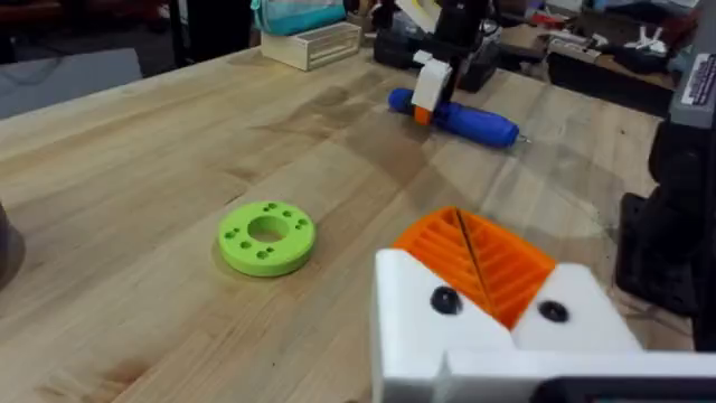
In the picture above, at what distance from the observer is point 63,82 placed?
1.352 meters

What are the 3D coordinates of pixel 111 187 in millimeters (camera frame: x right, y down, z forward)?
(-256, -19, 428)

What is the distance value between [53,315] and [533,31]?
1.751m

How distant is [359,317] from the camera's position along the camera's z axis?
1.117ft

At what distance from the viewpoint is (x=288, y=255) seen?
358 millimetres

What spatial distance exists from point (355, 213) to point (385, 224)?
0.036 m

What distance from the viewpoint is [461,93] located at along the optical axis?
0.779 meters

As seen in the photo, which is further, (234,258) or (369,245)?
(369,245)

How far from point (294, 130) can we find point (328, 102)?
11.5 cm

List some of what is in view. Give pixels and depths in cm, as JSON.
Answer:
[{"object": "screwdriver", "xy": [459, 115], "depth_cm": 61.3}, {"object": "lime green disc", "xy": [266, 236], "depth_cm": 39.4}]

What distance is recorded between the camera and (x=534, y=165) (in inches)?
23.37

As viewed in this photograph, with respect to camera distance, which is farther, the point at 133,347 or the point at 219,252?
the point at 219,252

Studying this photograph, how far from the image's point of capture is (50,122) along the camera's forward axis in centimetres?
51.2

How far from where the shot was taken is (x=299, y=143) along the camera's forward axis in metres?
0.551

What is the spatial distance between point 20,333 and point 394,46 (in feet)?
2.434

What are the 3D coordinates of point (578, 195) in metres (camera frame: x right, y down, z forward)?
(0.299, -0.014, 0.543)

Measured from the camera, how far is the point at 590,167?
611 mm

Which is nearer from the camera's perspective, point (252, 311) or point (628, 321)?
point (252, 311)
